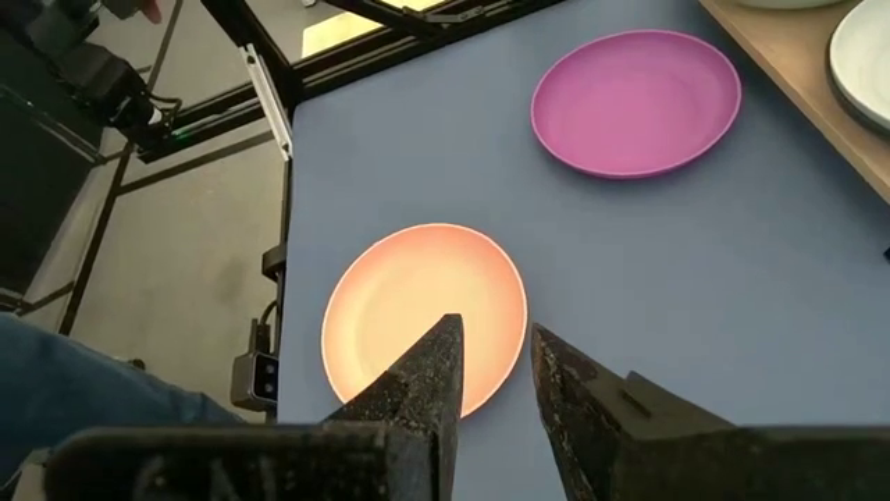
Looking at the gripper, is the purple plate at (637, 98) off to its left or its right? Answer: The answer is right.
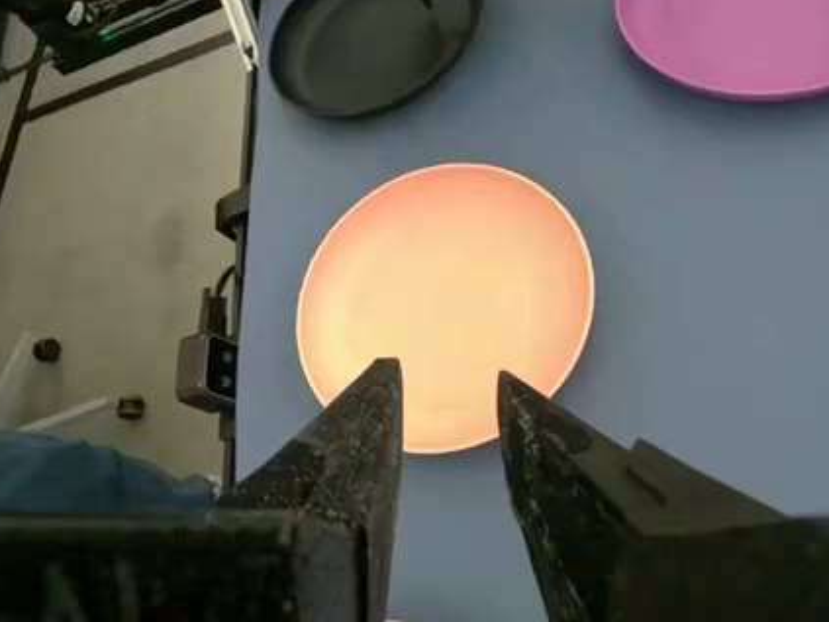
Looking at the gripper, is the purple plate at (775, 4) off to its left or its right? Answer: The answer is right.
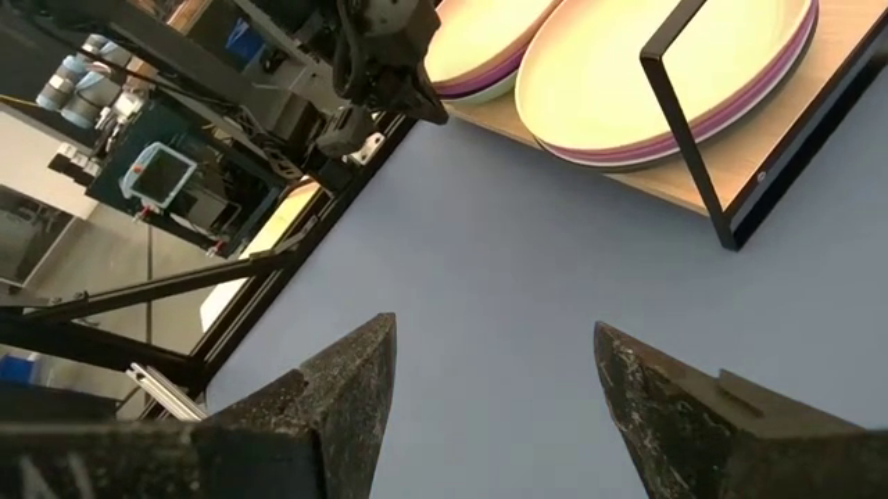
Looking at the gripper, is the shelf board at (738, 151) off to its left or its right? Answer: The answer is right.
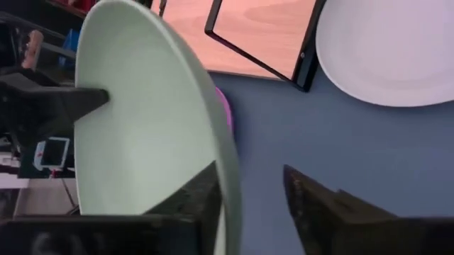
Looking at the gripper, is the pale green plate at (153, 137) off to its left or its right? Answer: The answer is left.
